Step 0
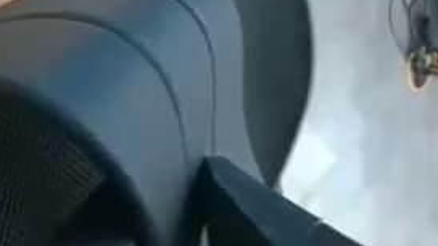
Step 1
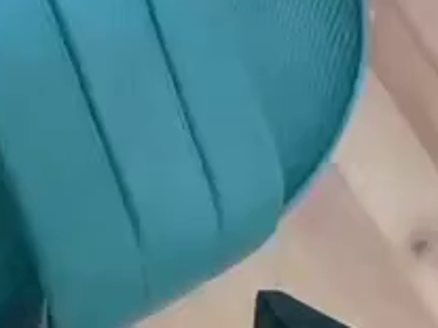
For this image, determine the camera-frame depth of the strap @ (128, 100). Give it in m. 0.16
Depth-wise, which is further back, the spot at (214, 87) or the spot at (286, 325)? spot at (214, 87)
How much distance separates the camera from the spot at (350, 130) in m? 0.25
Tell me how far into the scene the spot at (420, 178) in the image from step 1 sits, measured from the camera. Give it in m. 0.26
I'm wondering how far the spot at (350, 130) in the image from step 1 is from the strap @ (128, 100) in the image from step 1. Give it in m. 0.11
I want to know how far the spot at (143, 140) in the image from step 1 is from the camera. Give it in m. 0.16
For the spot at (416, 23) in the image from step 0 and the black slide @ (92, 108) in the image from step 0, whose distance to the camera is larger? spot at (416, 23) in the image from step 0
